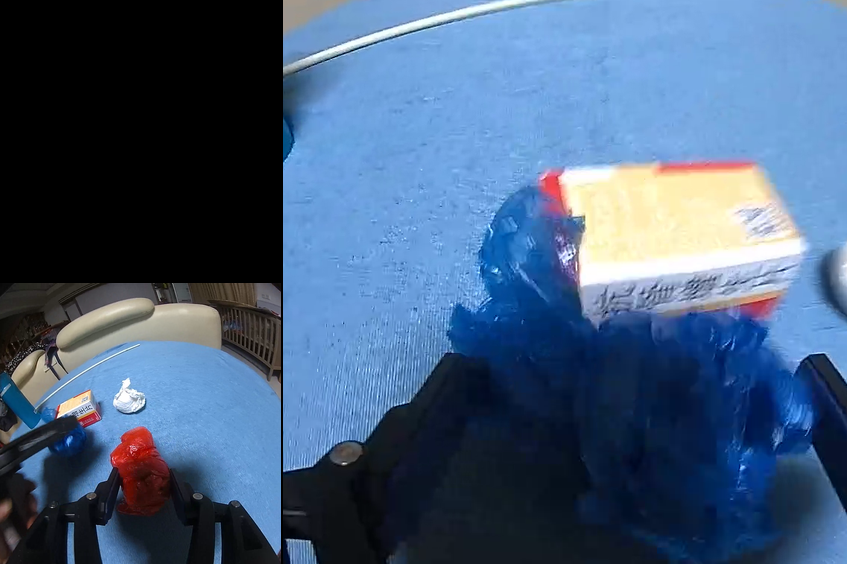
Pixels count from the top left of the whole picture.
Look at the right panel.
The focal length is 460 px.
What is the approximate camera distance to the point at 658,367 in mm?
102

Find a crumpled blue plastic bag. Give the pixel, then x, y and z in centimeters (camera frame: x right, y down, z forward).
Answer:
[657, 410], at (2.0, 2.9, 9.9)

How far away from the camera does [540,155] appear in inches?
9.07

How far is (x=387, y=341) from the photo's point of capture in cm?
17.2

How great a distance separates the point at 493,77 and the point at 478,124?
5.3 cm

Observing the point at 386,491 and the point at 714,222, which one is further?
the point at 714,222

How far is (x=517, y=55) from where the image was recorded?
0.962ft

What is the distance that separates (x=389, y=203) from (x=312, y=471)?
0.540ft

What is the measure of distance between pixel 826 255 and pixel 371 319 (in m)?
0.202

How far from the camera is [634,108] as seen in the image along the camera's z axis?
0.253m

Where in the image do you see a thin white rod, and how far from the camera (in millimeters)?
[514,4], 346 millimeters

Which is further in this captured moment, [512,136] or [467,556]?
[512,136]

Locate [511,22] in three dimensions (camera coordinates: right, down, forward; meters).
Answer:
(-0.049, -0.208, 0.328)

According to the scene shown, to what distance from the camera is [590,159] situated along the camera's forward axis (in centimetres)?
22.7

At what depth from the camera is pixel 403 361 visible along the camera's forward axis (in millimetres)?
167

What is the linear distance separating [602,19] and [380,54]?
183 mm

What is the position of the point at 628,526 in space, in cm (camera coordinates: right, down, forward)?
(1.4, 6.2, 10.3)

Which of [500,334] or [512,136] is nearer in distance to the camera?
[500,334]

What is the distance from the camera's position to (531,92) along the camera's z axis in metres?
0.265
